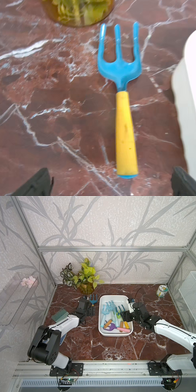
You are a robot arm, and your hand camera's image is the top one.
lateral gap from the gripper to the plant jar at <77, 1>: left: 5.5 cm
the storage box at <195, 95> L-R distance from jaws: right: 8.4 cm
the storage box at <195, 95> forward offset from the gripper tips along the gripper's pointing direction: 5.7 cm
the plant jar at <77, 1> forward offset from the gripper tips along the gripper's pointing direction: 20.4 cm
